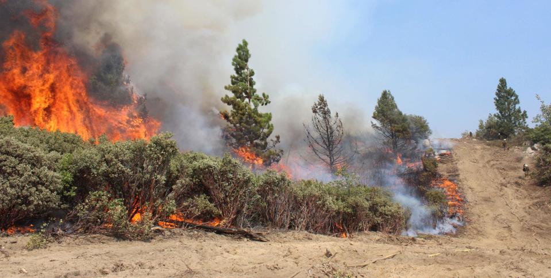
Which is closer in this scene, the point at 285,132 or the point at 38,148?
the point at 38,148

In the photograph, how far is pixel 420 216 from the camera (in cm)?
2058

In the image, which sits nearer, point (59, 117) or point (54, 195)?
point (54, 195)

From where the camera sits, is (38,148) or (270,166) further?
(270,166)

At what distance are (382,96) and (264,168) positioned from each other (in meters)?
22.4

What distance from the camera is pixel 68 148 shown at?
1170 centimetres

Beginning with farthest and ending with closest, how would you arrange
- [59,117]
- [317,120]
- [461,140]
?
1. [461,140]
2. [317,120]
3. [59,117]

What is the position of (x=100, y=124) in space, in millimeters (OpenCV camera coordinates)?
(-15563, -1331, 27828)

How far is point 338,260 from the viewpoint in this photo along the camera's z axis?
909cm

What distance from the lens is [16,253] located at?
674cm

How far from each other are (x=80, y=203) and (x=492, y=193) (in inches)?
1215

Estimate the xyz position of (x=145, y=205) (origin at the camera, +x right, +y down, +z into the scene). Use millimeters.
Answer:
(-4052, 2053, 9703)

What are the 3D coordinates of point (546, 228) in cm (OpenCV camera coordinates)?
(1710, 563, 1973)

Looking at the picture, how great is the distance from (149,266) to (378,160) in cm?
3490

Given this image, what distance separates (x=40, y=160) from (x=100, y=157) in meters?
1.39

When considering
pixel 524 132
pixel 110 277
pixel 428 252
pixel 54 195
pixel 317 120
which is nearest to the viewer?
pixel 110 277

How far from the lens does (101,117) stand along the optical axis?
2823cm

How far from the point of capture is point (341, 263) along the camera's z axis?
888cm

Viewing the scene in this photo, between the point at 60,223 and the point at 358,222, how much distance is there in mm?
11697

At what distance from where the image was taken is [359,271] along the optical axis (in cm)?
849

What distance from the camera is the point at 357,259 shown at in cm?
950

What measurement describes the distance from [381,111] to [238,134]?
21.4 meters

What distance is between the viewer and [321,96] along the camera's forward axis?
29516 millimetres
